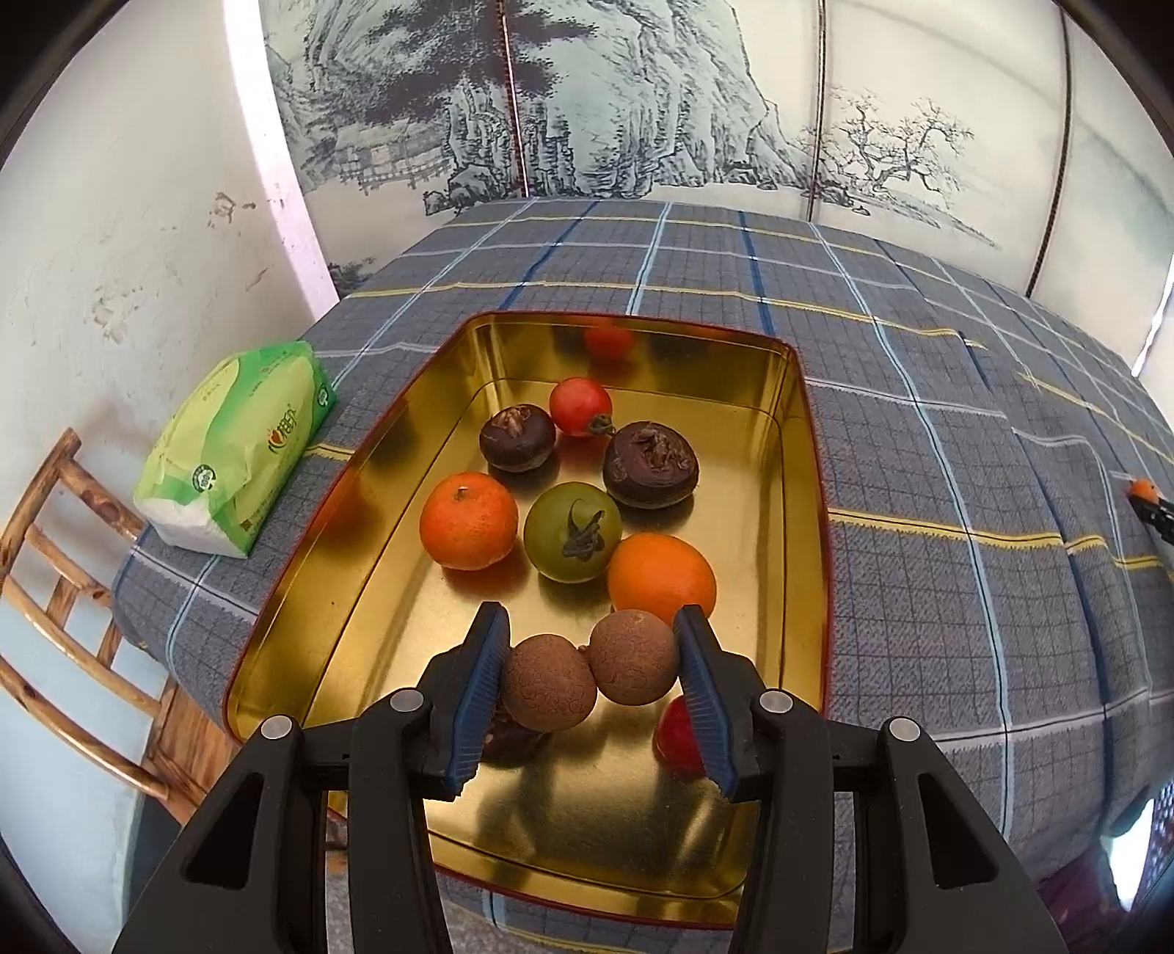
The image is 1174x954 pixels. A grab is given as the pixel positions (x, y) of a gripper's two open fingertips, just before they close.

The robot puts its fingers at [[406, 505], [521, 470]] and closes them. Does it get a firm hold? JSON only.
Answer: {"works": false, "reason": "slips"}

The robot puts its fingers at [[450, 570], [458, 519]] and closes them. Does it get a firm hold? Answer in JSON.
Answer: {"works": false, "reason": "too_narrow"}

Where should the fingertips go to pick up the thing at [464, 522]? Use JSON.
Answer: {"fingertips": [[411, 572], [544, 511]]}

